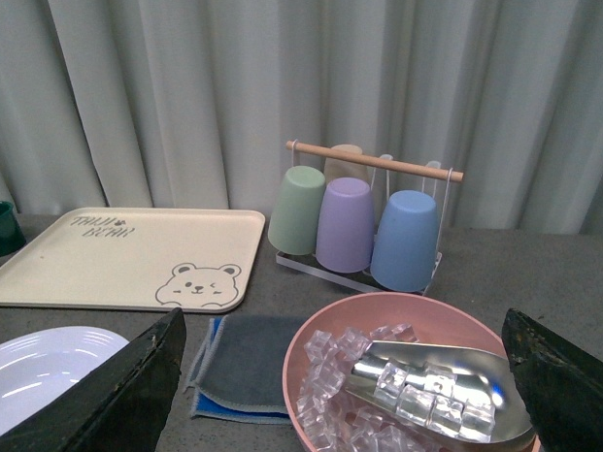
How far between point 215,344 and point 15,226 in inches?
17.97

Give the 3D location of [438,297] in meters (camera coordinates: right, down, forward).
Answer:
(0.193, 0.101, 0.542)

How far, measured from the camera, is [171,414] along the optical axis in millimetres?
386

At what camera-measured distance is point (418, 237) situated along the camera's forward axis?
0.43 metres

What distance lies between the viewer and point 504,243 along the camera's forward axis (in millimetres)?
660

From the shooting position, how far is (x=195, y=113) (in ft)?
2.07

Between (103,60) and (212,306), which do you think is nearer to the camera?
(212,306)

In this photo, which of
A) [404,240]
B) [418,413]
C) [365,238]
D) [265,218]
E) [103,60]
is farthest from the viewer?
[265,218]

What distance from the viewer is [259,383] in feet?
1.32

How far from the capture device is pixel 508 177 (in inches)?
26.27

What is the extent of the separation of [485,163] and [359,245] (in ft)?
1.14

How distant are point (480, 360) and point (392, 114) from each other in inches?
17.88

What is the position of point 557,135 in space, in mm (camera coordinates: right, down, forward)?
(433, -153, 646)

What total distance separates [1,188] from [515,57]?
3.080 feet

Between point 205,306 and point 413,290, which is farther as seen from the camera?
point 205,306

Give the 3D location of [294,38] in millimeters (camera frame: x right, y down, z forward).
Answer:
(-10, -275, 568)

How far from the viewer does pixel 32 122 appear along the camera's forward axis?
65.3 cm

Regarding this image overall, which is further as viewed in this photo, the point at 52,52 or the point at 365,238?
the point at 52,52

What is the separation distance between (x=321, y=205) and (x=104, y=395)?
1.433 feet

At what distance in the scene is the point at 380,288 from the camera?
52.7 centimetres

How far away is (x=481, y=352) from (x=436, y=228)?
6.42 inches

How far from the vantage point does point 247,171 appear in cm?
70.1

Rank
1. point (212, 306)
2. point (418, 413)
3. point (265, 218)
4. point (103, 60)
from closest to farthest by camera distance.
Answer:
point (418, 413) < point (212, 306) < point (103, 60) < point (265, 218)
